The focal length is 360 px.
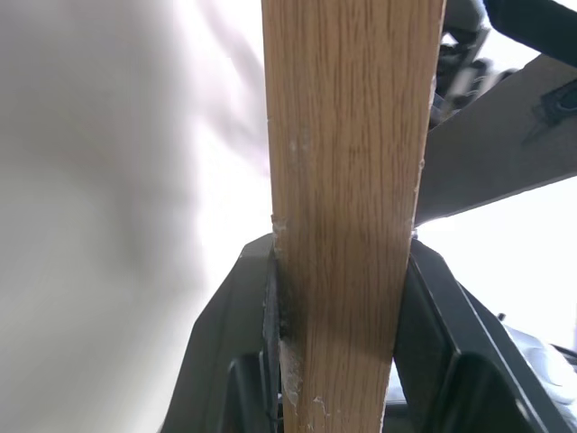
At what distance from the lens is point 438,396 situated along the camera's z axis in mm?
61

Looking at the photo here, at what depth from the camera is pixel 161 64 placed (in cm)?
13.5

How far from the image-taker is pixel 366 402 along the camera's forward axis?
0.088 meters

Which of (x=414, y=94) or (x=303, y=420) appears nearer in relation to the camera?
(x=414, y=94)

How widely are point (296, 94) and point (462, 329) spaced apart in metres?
0.050

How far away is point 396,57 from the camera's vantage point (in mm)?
60

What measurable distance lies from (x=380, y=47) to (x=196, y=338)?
0.059 metres

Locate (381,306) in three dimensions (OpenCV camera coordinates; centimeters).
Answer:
(1.9, 1.8, 7.4)

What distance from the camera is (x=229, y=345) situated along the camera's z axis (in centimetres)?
6.0

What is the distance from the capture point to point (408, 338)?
0.227 ft

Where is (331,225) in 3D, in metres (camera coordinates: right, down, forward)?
(0.008, 0.002, 0.070)

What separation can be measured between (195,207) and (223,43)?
0.081 metres

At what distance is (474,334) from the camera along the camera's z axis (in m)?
0.059

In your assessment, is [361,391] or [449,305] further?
[361,391]

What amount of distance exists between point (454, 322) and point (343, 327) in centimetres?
2.5

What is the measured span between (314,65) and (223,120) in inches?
5.25

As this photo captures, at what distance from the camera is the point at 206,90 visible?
6.57 inches

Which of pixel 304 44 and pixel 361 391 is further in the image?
pixel 361 391

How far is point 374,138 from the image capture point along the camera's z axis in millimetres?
65

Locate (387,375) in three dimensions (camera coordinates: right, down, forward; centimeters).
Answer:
(2.3, 3.7, 8.3)

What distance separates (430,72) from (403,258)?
35mm
